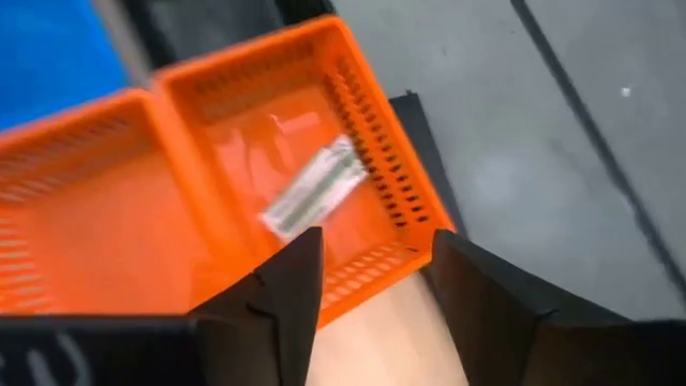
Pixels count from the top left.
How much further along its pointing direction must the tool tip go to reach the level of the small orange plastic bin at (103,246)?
about 8.4 cm

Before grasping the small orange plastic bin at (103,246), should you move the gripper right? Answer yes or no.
no

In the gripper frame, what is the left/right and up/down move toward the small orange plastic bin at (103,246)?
15.3 cm left and 4.5 cm down

